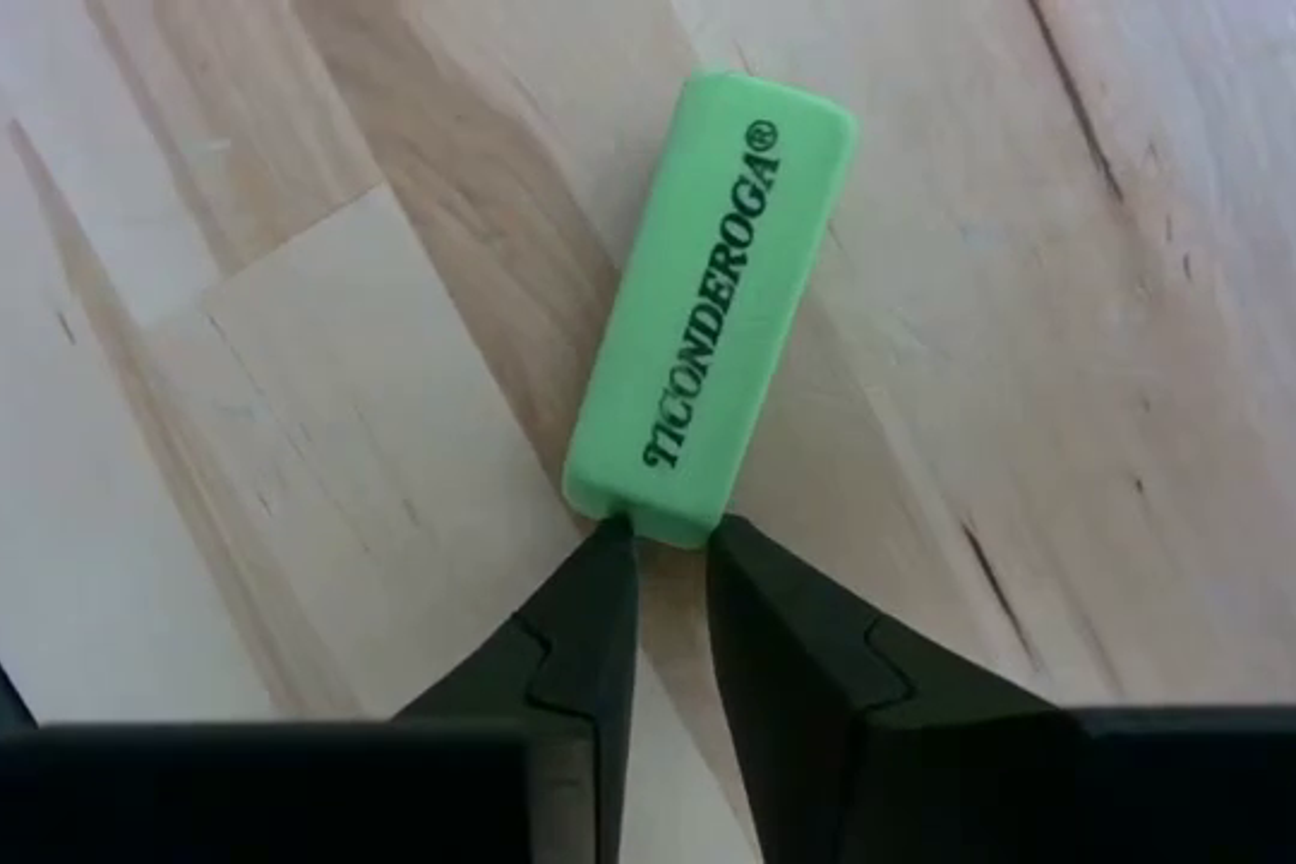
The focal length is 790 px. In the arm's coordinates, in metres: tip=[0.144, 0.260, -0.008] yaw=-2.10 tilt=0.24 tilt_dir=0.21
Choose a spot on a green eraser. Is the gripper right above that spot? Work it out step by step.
Green eraser: pixel (714, 303)
Going straight down, the gripper lands at: (684, 560)
Error right in the image ≈ 0.003 m
Error up in the image ≈ 0.036 m
Image right, in the arm's axes = (cos(yaw), sin(yaw)) = (cos(-2.10), sin(-2.10)) = (-0.505, -0.863)
Image up, in the arm's axes = (-sin(yaw), cos(yaw)) = (0.863, -0.505)
Move = error right * image right + error up * image up = 0.003 * (-0.505, -0.863) + 0.036 * (0.863, -0.505) = (0.030, -0.021) m
Goal = tip + move = (0.144, 0.260) + (0.030, -0.021) = (0.174, 0.239) m
Distance to move = sqrt(0.030^2 + (-0.021)^2) = 0.037 m
Lined up (within 0.02 m)? 0.037 >= 0.02, so no
